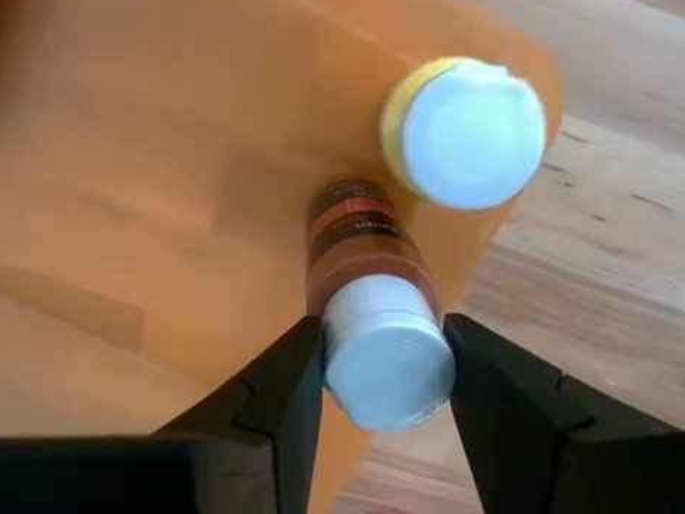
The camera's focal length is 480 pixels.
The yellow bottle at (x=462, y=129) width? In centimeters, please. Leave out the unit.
2.7

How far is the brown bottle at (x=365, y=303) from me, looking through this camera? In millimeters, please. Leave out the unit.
107

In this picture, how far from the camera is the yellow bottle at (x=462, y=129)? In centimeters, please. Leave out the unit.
8.9

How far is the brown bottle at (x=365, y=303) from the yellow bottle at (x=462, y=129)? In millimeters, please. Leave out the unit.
42

